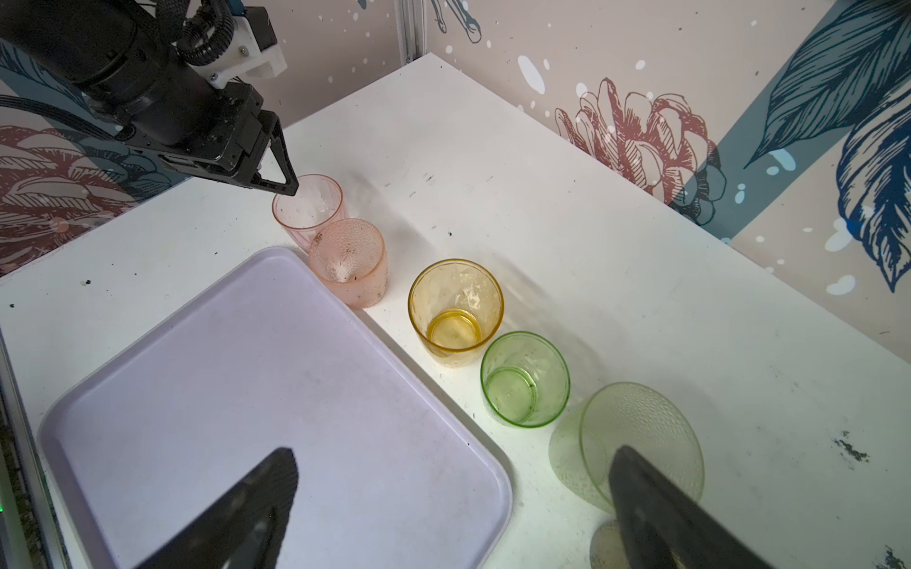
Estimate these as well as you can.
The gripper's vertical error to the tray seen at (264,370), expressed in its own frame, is 14.2 cm down.
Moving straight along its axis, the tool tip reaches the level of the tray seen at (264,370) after 19.7 cm.
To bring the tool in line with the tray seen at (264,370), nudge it left.
